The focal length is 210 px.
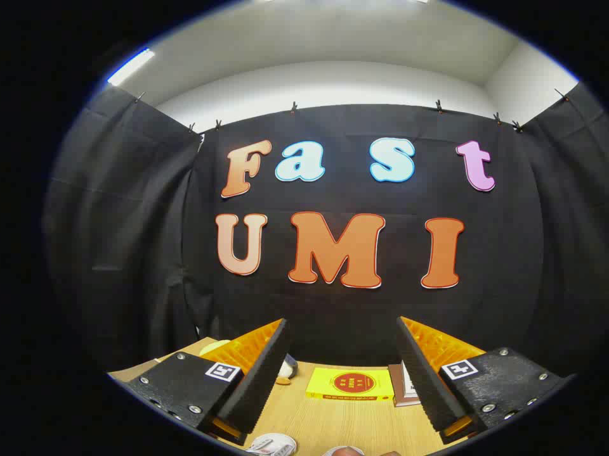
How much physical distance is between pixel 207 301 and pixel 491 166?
5.358ft

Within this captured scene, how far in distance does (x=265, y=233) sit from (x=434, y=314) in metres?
0.813

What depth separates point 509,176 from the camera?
567mm

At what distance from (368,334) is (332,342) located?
16.0 cm

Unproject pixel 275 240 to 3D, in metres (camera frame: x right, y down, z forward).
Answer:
(-0.126, 0.063, 0.892)

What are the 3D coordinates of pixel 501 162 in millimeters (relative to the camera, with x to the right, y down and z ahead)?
(874, -375, 585)

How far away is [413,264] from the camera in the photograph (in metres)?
0.690

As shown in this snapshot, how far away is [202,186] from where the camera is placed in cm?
110.3

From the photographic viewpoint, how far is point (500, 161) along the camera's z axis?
0.589 m

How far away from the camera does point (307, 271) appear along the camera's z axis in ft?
2.702

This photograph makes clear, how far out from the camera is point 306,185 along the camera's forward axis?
0.879 m

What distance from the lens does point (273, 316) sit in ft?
2.808

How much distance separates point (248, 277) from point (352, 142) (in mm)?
843

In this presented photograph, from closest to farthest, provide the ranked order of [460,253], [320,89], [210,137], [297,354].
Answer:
[460,253]
[297,354]
[320,89]
[210,137]

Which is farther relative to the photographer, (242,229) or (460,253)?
(242,229)

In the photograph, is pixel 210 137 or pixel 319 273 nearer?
pixel 319 273

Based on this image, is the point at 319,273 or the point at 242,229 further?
the point at 242,229

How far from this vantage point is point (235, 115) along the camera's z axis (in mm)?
1145

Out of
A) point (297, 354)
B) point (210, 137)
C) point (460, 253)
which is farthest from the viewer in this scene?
point (210, 137)

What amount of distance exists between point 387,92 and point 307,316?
134.9 centimetres

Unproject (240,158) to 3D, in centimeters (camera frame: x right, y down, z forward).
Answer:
(-36.3, -42.8, 104.3)

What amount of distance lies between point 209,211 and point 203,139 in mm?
645

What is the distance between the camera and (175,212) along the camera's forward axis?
106.1 centimetres
